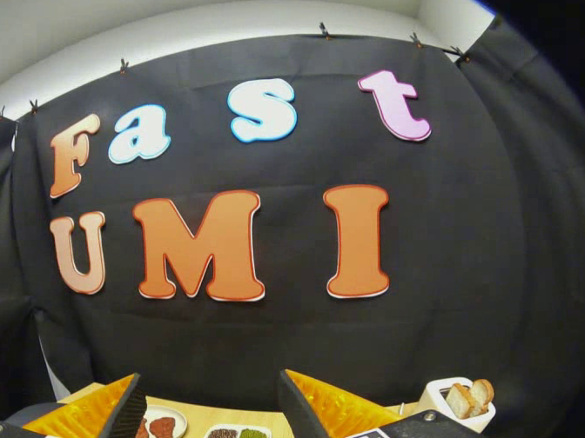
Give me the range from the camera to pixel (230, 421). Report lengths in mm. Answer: around 534 millimetres
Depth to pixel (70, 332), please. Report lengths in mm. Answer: around 688 millimetres
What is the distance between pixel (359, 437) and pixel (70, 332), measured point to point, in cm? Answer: around 108.4 centimetres
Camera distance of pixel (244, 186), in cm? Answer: around 72.3 centimetres
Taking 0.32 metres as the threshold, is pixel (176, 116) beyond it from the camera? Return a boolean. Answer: true
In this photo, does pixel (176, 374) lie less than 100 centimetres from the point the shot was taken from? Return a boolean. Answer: true
